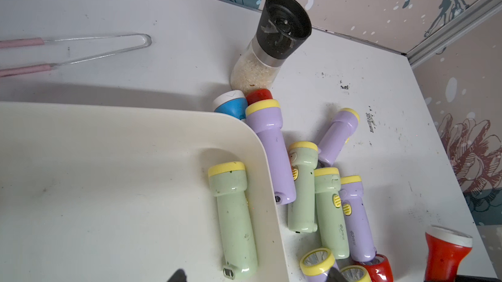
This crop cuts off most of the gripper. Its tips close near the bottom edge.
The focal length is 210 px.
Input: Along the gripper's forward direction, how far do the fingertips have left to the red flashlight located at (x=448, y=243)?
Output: ~5.1 in
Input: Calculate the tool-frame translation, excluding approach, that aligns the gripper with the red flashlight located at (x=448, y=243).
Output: 10.0 in right / 4.9 in down
